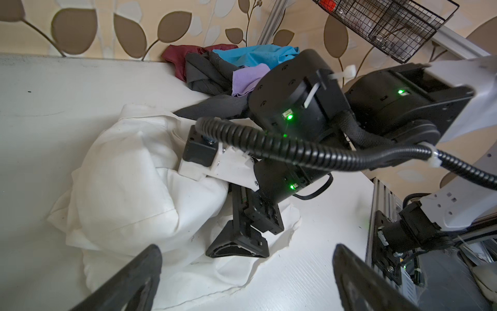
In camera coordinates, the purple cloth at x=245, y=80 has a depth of 17.1 in.
